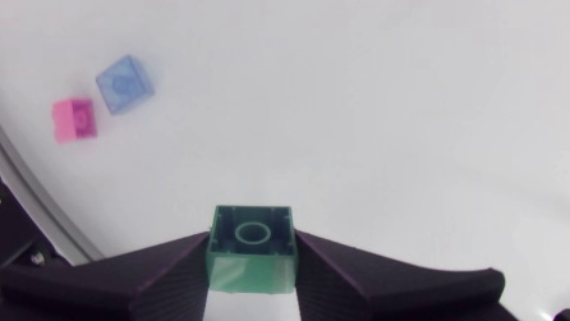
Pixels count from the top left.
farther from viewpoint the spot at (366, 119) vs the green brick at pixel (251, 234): The spot at (366, 119).
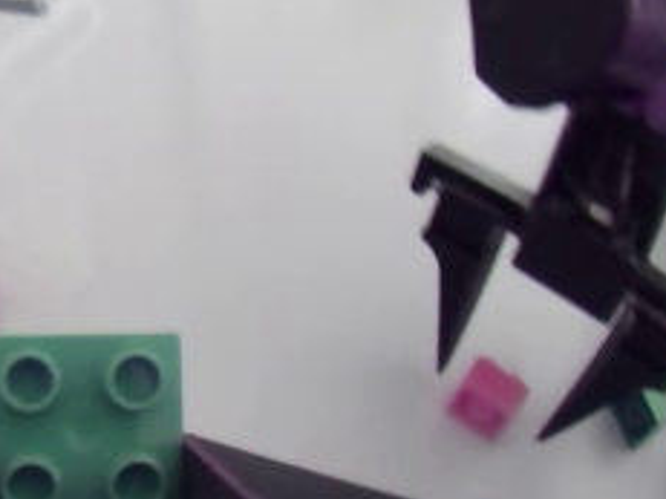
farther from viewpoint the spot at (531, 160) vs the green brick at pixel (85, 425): The spot at (531, 160).
